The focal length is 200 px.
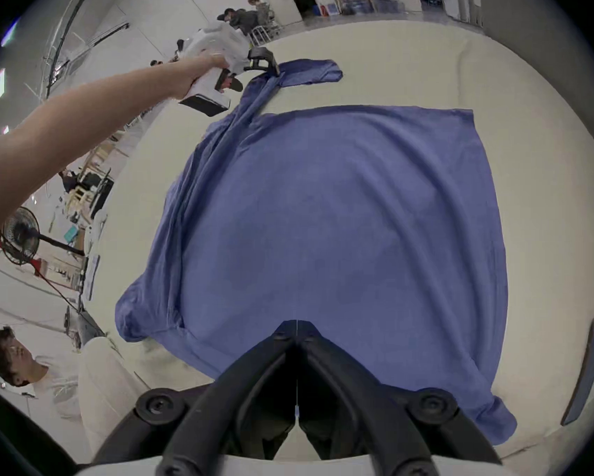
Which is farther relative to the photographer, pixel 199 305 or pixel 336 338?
pixel 199 305

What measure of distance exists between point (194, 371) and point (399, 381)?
24.1 cm

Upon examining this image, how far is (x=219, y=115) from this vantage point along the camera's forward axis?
43.4cm

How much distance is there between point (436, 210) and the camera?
6.80 inches

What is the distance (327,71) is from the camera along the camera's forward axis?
1.109ft

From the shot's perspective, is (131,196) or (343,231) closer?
(343,231)

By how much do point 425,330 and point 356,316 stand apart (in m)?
0.066

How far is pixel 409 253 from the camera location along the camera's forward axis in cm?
16.9

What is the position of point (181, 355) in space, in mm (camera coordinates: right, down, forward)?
(-150, 151, 199)

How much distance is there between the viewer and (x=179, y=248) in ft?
0.879

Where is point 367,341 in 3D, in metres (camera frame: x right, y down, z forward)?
(0.063, 0.092, 0.153)

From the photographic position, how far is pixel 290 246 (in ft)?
0.707

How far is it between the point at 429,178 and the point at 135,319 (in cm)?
43.9

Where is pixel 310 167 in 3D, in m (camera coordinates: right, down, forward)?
(0.017, -0.091, 0.247)

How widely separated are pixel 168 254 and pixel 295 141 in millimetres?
256

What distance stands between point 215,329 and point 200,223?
0.518 feet

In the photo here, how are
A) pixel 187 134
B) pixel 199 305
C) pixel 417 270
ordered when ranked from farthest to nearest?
1. pixel 187 134
2. pixel 199 305
3. pixel 417 270

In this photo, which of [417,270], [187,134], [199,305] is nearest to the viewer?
[417,270]

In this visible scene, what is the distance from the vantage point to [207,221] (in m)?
0.273

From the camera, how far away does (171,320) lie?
223 millimetres

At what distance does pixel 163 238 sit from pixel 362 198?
299mm

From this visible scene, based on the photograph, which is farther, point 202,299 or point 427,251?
point 202,299

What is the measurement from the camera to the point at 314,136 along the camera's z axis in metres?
0.265
